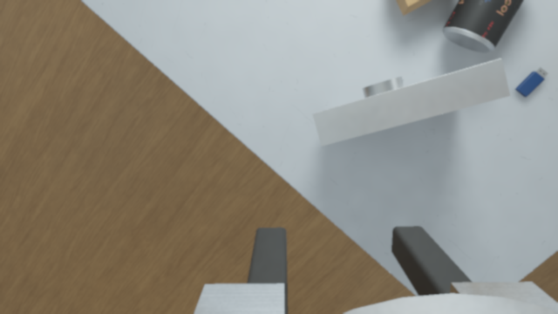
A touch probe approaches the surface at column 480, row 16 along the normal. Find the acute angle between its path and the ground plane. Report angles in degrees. 80°
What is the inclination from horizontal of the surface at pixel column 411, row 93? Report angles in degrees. 0°
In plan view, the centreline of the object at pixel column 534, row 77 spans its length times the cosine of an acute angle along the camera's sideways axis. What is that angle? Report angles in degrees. 51°
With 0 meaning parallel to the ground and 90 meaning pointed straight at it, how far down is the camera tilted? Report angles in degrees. 74°
